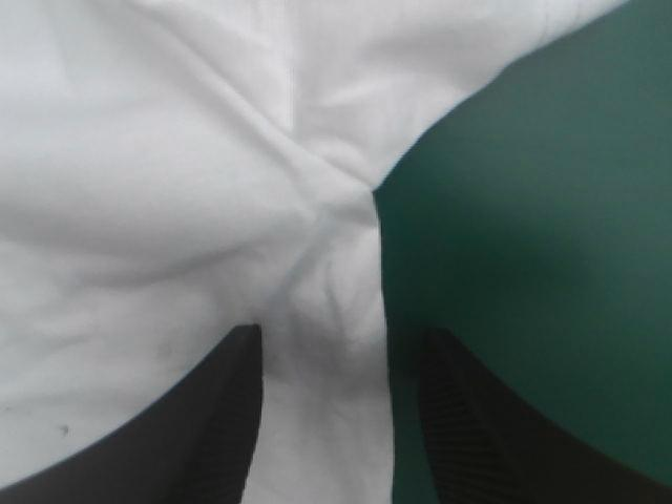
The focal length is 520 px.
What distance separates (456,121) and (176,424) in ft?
0.263

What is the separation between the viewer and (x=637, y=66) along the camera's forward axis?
0.107 m

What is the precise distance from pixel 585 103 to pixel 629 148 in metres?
0.014

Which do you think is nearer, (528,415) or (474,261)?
(528,415)

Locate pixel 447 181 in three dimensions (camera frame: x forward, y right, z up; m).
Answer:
(0.117, 0.025, 0.011)

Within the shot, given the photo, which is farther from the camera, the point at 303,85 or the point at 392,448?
the point at 392,448

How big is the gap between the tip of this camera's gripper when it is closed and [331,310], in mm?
13

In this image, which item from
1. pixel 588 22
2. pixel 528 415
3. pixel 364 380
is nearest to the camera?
pixel 528 415

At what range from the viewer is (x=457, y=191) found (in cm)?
11.7

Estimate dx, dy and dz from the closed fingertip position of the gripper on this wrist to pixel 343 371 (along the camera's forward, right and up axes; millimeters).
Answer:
(10, 1, -4)

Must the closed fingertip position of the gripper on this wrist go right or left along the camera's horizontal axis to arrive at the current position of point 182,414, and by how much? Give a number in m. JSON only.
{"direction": "left", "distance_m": 0.025}

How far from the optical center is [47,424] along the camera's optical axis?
14.5cm

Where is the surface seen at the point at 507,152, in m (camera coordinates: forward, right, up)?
(0.114, 0.038, 0.016)

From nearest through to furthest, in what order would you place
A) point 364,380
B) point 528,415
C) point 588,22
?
point 528,415, point 588,22, point 364,380

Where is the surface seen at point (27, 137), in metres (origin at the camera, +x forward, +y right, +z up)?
(0.114, -0.067, 0.020)

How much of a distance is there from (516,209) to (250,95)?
6.4 centimetres

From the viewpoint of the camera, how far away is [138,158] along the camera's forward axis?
0.371 ft

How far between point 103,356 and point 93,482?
8.2 centimetres

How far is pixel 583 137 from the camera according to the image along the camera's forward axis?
0.112m

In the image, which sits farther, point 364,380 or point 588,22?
point 364,380

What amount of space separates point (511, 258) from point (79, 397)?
11.8 cm

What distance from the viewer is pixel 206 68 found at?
10.7 cm

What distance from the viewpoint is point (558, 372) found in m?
0.129

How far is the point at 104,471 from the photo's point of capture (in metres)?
0.065

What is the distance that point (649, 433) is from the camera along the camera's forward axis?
0.132 m

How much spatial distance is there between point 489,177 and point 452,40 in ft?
0.102

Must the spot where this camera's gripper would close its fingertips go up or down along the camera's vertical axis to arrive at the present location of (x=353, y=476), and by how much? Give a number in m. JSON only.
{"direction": "down", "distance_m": 0.035}
